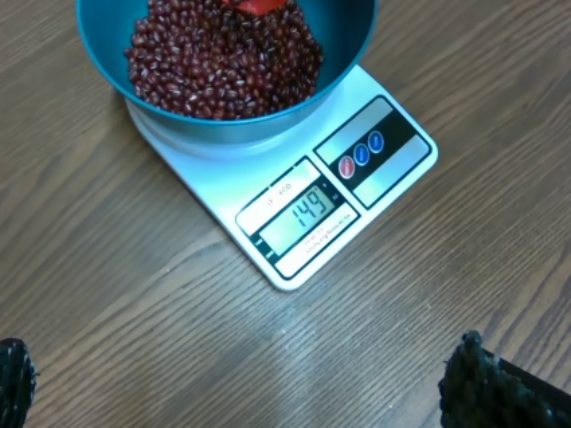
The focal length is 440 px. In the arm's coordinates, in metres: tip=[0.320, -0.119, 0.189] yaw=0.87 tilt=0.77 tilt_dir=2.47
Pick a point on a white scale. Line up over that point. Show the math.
White scale: at (293, 189)
Going straight down, the gripper lands at: (250, 357)
Offset right in the image ≈ 0.028 m
Offset up in the image ≈ 0.108 m
Image right, in the arm's axes = (cos(yaw), sin(yaw)) = (cos(0.87), sin(0.87)) = (0.645, 0.764)
Image up, in the arm's axes = (-sin(yaw), cos(yaw)) = (-0.764, 0.645)
Move = offset right · image right + offset up · image up = 0.028 · (0.645, 0.764) + 0.108 · (-0.764, 0.645) = (-0.064, 0.091) m
New position = tip + move = (0.320, -0.119) + (-0.064, 0.091) = (0.256, -0.028) m
Length of the move = √((-0.064)² + 0.091²) = 0.111 m
Already lined up (within 0.02 m)? 0.111 ≥ 0.02, so no
